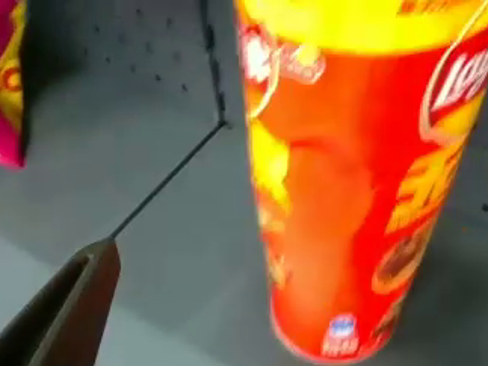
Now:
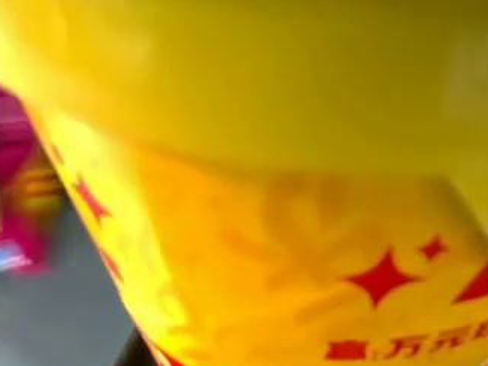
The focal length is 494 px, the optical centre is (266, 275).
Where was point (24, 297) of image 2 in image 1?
[10, 190]
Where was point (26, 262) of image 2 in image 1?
[7, 156]
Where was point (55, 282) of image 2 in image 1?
[39, 174]
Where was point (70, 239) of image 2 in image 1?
[48, 135]
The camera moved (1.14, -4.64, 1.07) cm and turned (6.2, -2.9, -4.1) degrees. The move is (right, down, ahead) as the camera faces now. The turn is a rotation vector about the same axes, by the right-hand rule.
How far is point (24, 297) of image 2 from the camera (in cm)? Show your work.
Match in image 1: (10, 190)
Lens distortion: small
Corrected for the turn = (10, 190) rotated by (-6.2, 2.9, 4.1) degrees = (49, 229)
Parallax in y = 229 - 297 = -68 px
Pixels from centre = 229 - 275 = -46 px
Depth = (focal length × move down - pixels from centre × move ahead) / parallax = (494 × (-4.64) - (-46) × 1.07) / (-68) = (-2292.16 - (-49.22)) / (-68) = -2242.94 / (-68) = 33.0 cm
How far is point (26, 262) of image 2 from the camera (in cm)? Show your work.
Match in image 1: (7, 156)
Lens distortion: small
Corrected for the turn = (7, 156) rotated by (-6.2, 2.9, 4.1) degrees = (50, 197)
Parallax in y = 197 - 262 = -65 px
Pixels from centre = 197 - 275 = -78 px
Depth = (focal length × move down - pixels from centre × move ahead) / parallax = (494 × (-4.64) - (-78) × 1.07) / (-65) = (-2292.16 - (-83.46)) / (-65) = -2208.7 / (-65) = 34.0 cm
